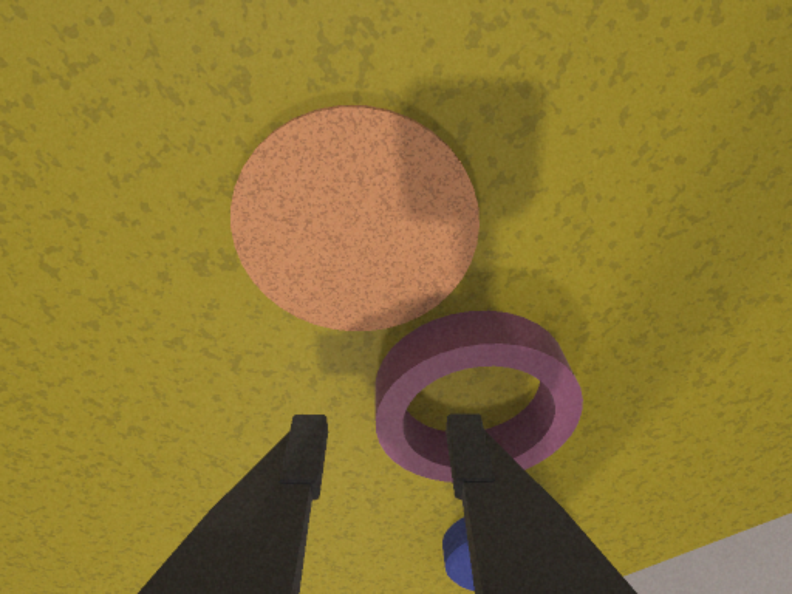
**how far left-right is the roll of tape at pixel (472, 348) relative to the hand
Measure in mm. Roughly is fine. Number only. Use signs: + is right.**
37

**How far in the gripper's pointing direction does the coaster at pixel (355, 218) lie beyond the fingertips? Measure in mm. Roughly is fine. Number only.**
90

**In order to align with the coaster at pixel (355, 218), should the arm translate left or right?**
left

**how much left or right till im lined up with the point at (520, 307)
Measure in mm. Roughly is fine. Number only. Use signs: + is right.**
63

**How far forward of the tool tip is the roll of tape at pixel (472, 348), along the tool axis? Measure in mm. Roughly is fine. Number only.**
74

